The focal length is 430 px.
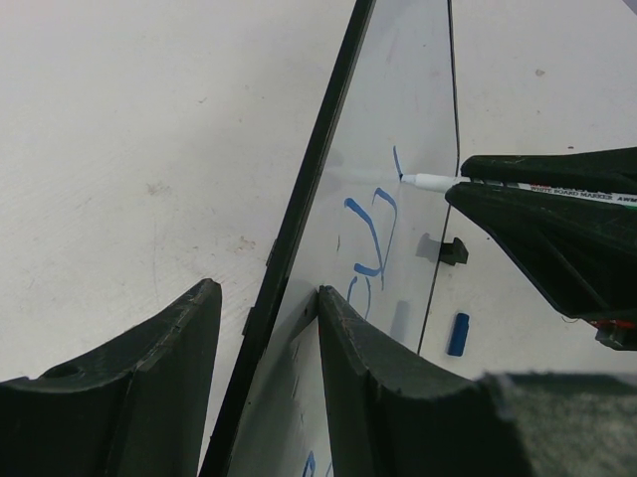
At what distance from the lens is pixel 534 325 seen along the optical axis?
0.444 m

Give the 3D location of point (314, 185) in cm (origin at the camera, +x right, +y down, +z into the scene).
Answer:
(-0.2, -1.7, 13.7)

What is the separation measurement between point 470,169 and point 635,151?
6.1 centimetres

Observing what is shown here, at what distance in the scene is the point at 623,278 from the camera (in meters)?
0.180

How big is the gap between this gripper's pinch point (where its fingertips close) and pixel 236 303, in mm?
245

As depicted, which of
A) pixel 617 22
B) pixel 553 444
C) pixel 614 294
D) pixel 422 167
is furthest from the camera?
pixel 617 22

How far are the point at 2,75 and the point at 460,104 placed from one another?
0.473 meters

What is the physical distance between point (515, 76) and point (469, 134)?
4.12 inches

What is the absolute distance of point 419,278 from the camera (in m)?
0.338

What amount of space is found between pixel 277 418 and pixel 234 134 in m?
0.340

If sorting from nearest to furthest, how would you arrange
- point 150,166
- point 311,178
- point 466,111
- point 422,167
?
point 311,178
point 422,167
point 150,166
point 466,111

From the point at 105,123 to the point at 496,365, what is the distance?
44.2 centimetres

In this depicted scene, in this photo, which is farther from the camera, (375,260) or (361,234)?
(375,260)

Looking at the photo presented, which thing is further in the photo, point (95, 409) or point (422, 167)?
point (422, 167)

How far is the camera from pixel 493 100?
50.4 centimetres

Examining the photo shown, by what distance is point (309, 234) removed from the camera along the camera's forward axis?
0.447 feet

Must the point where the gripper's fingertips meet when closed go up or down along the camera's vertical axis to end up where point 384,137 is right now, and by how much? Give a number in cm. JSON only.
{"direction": "up", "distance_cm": 6.4}

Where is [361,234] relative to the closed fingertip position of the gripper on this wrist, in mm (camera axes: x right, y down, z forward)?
(36, -21, 38)

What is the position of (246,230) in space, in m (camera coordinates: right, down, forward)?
(-0.069, -0.008, 0.403)

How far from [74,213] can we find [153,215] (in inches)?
2.78

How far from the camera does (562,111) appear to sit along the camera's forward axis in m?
0.521

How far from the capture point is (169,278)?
376mm

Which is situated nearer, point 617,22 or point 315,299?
point 315,299

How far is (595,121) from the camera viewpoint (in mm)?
527

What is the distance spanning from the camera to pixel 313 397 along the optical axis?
162 millimetres

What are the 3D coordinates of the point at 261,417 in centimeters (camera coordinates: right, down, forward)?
(-1.7, 5.2, 12.3)

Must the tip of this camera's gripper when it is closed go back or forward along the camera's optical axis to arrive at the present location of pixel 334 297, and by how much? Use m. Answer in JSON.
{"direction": "back", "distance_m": 0.021}
